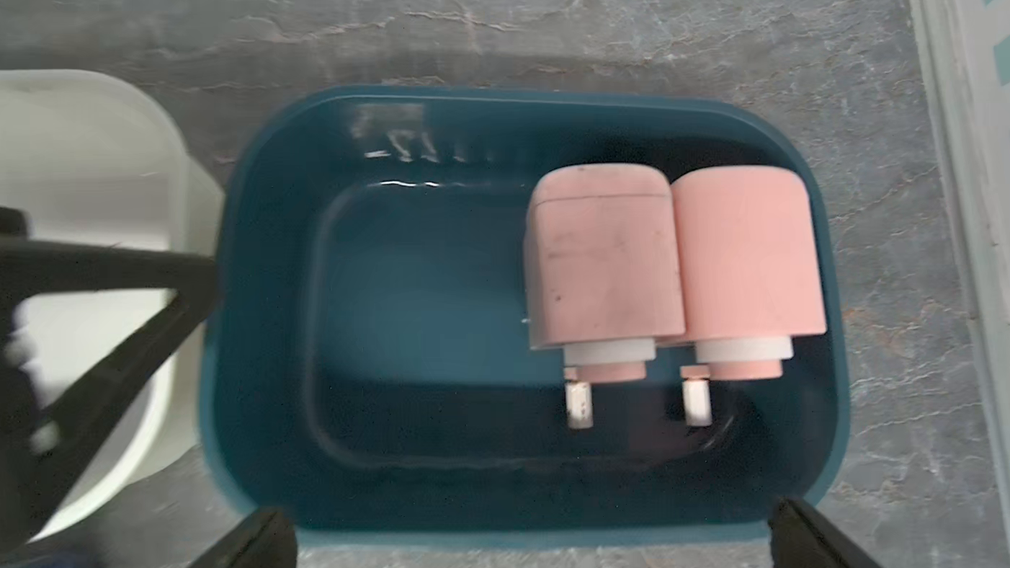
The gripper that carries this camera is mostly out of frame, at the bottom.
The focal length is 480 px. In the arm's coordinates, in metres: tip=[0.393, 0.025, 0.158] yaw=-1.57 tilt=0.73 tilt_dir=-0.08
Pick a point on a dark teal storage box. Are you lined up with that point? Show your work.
Dark teal storage box: pixel (265, 299)
Spot straight below the gripper: (505, 465)
Offset right in the picture ≈ -0.113 m
Offset up in the picture ≈ 0.068 m
Picture right, in the arm's axes = (cos(yaw), sin(yaw)) = (cos(-1.57), sin(-1.57)) = (0.001, -1.000)
Picture up, in the arm's axes = (-sin(yaw), cos(yaw)) = (1.000, 0.001)
Move = offset right × picture right + offset up × picture up = -0.113 × (0.001, -1.000) + 0.068 × (1.000, 0.001) = (0.068, 0.113) m
Target = tip + move = (0.393, 0.025) + (0.068, 0.113) = (0.461, 0.138) m
Length of the move = √(0.068² + 0.113²) = 0.132 m
Lined up (within 0.02 m)? 0.132 ≥ 0.02, so no
